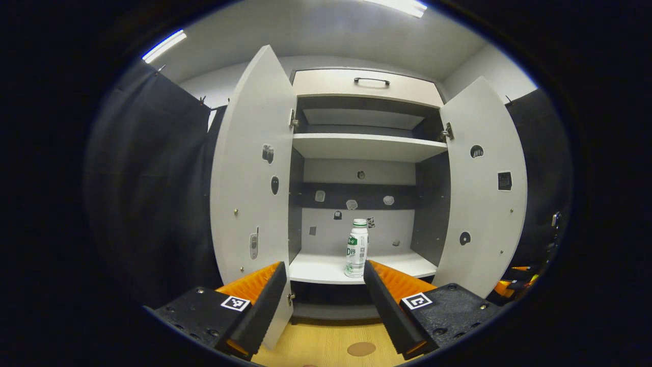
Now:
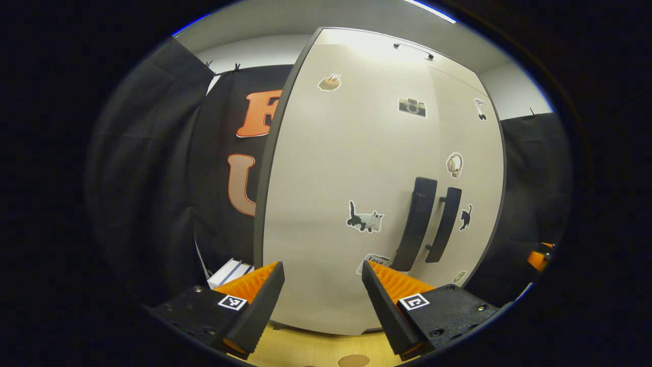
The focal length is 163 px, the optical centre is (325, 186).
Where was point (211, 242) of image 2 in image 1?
hidden
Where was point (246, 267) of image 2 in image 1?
hidden
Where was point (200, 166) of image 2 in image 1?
hidden
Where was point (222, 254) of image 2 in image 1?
hidden
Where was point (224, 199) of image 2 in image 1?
hidden
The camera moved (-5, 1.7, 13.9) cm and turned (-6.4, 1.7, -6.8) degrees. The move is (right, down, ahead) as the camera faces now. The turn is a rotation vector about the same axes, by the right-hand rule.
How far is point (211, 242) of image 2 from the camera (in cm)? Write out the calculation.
In image 1: hidden, so can't triangulate
Estimated depth ≈ 68.4 cm
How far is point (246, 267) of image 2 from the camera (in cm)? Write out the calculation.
In image 1: hidden, so can't triangulate
Estimated depth ≈ 39.6 cm
